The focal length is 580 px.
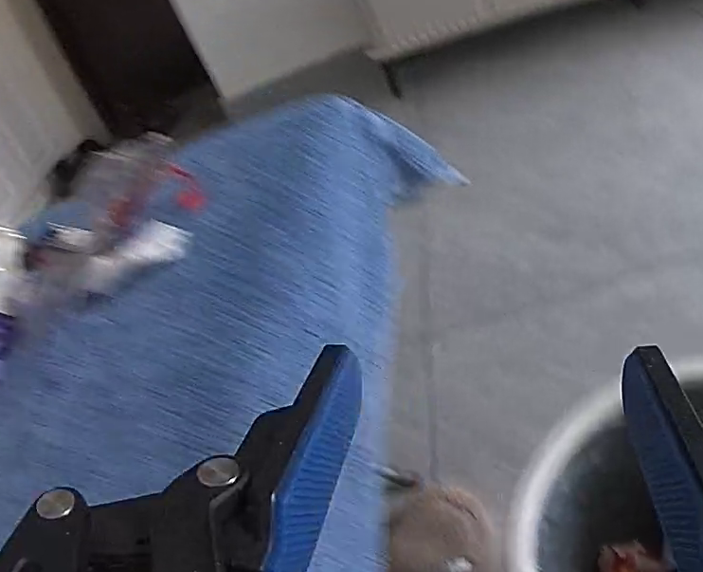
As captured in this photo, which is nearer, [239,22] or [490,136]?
[490,136]

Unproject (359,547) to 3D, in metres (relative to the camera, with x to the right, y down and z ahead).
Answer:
(-0.002, 0.133, 0.278)

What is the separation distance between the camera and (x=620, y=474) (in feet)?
1.44

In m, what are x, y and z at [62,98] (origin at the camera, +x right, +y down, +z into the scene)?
(-1.447, -0.824, 2.477)

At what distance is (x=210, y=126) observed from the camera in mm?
2060

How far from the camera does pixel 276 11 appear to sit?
5.546 feet

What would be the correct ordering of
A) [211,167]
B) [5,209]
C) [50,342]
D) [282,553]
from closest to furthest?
[282,553]
[50,342]
[211,167]
[5,209]

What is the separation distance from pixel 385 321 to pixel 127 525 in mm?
316

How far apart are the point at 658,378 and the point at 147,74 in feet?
9.22

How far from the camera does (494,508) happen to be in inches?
25.64

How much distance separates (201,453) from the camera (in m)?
0.26

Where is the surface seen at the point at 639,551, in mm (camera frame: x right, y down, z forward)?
(229, 237, 419)

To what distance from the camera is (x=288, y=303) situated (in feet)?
1.03

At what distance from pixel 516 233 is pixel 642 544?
63.0 centimetres

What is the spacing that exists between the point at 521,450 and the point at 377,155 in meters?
0.42

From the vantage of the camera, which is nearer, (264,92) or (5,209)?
(264,92)

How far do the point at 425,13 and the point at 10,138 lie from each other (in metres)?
1.99

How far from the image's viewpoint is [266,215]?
386mm

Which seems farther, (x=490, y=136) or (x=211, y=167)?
(x=490, y=136)

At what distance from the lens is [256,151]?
46.9 cm

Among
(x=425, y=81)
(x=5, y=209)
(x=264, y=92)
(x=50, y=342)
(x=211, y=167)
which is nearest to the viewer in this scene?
(x=50, y=342)

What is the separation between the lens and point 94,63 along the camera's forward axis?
251.1cm

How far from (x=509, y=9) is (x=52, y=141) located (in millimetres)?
2208
